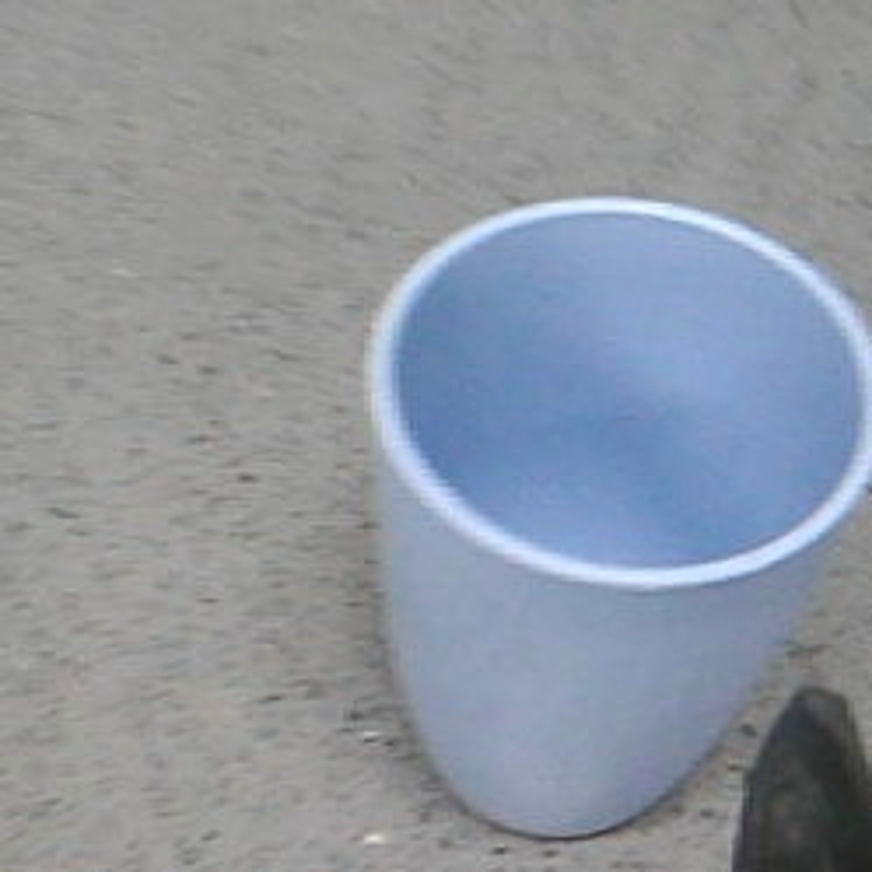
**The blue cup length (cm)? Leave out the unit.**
11.1

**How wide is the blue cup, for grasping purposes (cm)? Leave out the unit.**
7.3

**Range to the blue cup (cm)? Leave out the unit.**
31.4

